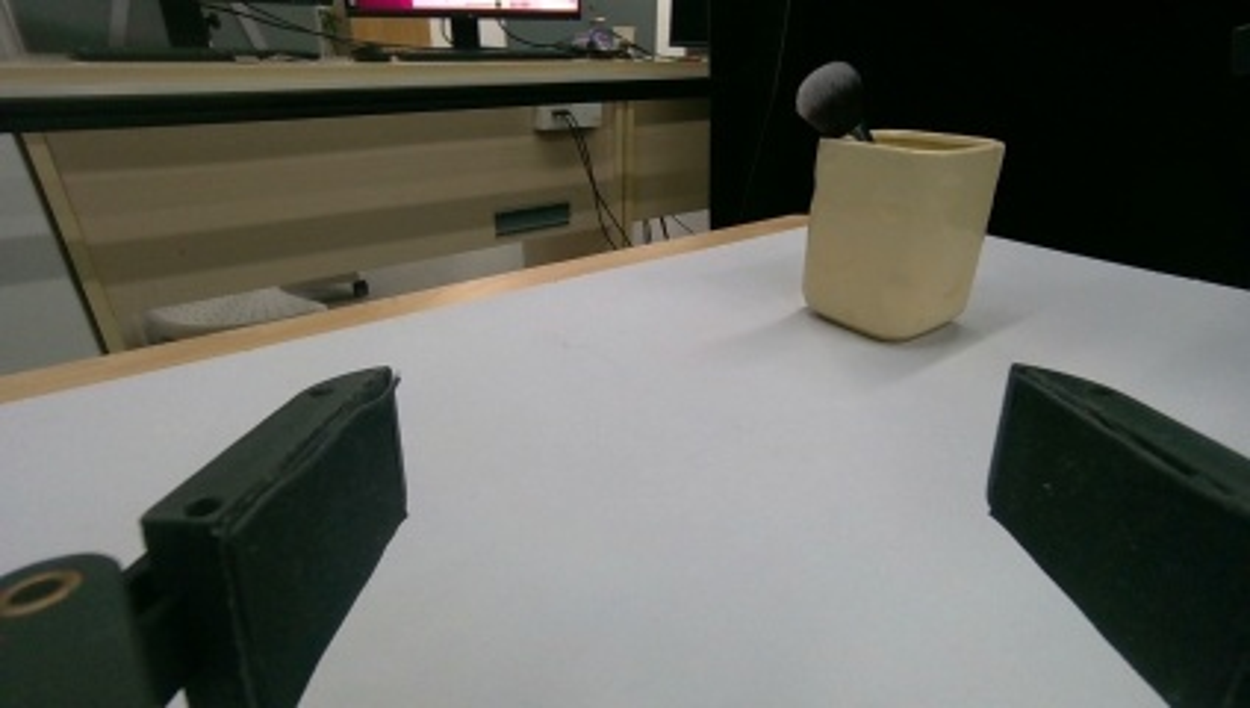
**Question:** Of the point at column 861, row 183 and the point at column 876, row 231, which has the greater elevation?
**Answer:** the point at column 861, row 183

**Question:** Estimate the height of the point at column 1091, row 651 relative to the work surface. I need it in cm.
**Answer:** ~0.0 cm

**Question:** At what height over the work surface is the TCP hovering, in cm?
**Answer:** ~10.1 cm

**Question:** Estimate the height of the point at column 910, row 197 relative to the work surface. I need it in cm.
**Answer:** ~8.7 cm

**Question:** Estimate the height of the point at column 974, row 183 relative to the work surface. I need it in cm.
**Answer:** ~9.2 cm

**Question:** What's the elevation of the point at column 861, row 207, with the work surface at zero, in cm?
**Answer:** ~7.7 cm

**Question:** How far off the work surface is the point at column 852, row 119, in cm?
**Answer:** ~12.1 cm

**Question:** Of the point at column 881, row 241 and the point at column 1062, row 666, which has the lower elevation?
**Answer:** the point at column 1062, row 666

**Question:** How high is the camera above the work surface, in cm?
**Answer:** ~15.7 cm

